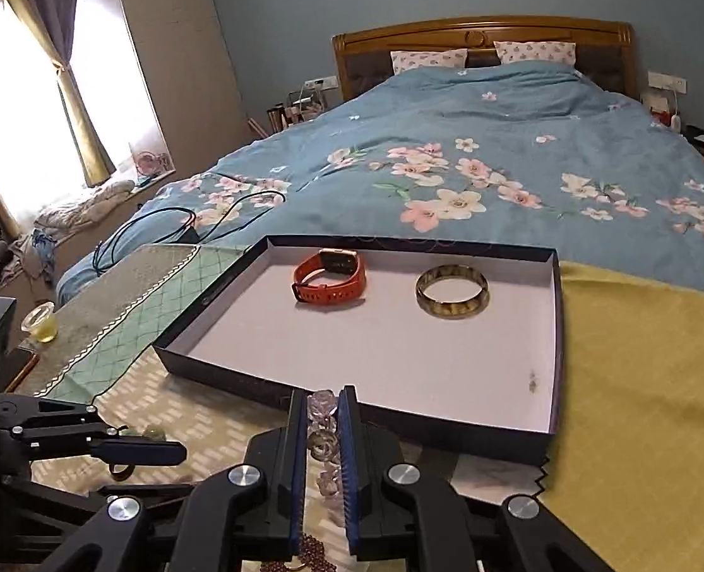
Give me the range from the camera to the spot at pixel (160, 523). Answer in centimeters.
6.0 centimeters.

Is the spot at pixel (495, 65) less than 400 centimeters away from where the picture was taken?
Yes.

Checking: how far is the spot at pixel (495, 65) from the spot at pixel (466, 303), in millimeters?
1994 millimeters.

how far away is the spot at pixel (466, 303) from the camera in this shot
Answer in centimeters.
29.4 centimeters.

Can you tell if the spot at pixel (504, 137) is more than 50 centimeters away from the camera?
Yes.

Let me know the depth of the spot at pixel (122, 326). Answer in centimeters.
37.8 centimeters.

